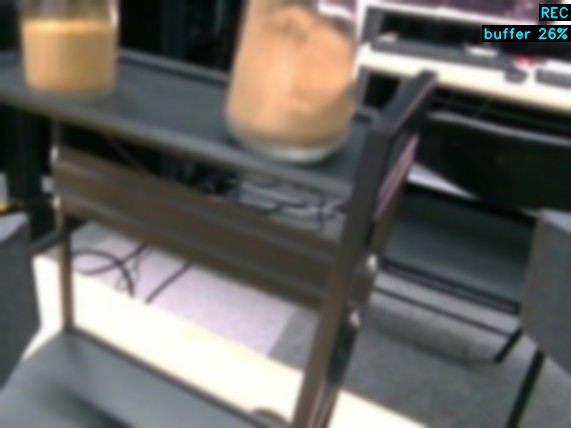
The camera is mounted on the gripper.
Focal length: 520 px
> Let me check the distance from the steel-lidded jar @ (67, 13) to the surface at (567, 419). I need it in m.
~1.59 metres
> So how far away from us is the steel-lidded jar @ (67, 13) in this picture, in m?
~0.31 metres
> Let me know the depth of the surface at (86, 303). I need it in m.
~0.55 metres
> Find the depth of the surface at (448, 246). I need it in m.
~1.23 metres
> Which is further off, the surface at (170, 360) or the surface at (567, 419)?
the surface at (567, 419)
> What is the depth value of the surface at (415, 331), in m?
~1.68 metres
